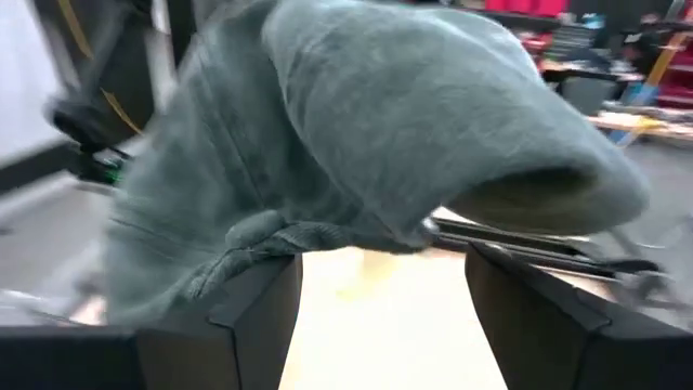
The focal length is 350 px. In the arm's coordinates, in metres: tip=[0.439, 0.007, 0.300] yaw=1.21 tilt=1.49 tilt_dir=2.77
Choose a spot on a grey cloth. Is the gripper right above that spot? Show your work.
Grey cloth: pixel (362, 113)
Spot straight below the gripper: (381, 255)
Offset right in the image ≈ -0.010 m
Offset up in the image ≈ 0.002 m
Image right, in the arm's axes = (cos(yaw), sin(yaw)) = (cos(1.21), sin(1.21)) = (0.353, 0.936)
Image up, in the arm's axes = (-sin(yaw), cos(yaw)) = (-0.936, 0.353)
Move = offset right × image right + offset up × image up = -0.010 × (0.353, 0.936) + 0.002 × (-0.936, 0.353) = (-0.005, -0.009) m
Goal = tip + move = (0.439, 0.007) + (-0.005, -0.009) = (0.434, -0.002) m
Length of the move = √((-0.005)² + (-0.009)²) = 0.010 m
Lined up (within 0.02 m)? 0.010 < 0.02, so yes
